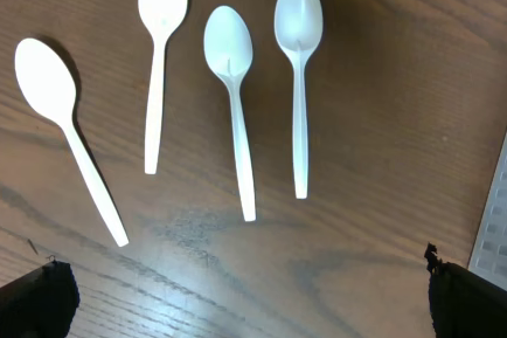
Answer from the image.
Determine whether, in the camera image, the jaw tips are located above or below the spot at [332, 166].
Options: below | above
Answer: below
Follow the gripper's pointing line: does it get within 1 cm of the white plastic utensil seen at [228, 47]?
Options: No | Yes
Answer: No
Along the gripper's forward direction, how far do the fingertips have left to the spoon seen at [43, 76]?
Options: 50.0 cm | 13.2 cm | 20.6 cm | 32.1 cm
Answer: 20.6 cm
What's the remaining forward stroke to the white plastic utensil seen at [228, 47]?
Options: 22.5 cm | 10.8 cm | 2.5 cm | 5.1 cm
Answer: 22.5 cm
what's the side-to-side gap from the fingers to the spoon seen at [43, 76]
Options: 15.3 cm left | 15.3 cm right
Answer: 15.3 cm left
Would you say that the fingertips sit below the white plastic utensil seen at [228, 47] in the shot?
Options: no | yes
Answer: yes
